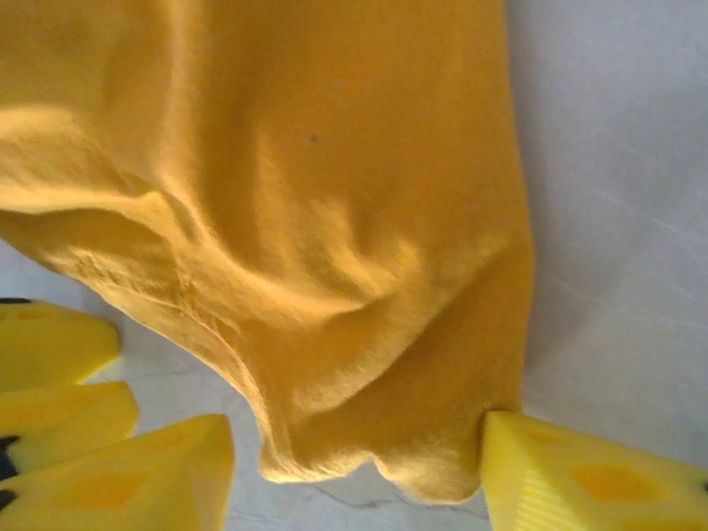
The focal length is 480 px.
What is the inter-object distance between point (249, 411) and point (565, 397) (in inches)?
3.58

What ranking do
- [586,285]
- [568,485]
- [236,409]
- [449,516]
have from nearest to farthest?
[568,485]
[586,285]
[449,516]
[236,409]

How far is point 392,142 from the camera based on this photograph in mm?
91

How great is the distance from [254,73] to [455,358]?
69 millimetres

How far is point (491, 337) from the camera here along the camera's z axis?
0.297 feet

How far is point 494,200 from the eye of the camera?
0.282 ft

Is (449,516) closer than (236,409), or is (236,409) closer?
(449,516)

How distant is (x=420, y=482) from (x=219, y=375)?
7.4cm

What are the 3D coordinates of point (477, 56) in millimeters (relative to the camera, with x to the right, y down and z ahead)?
(22, -37, 84)

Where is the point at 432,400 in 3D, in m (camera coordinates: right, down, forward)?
(0.015, 0.027, 0.095)

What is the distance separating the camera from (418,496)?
0.107 metres

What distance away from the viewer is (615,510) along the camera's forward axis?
62 mm

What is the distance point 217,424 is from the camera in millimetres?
90

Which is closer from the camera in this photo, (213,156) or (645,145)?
(645,145)

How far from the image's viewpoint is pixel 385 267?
93mm

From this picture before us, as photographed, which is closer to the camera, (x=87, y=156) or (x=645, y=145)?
(x=645, y=145)

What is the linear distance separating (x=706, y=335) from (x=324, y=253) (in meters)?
0.069

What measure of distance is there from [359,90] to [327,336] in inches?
2.10

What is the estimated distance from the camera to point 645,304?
0.085m

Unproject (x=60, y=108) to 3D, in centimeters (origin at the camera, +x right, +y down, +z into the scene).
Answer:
(-7.6, -4.1, 12.1)

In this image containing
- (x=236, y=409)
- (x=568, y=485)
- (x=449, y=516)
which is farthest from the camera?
(x=236, y=409)

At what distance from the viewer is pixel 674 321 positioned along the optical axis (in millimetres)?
83
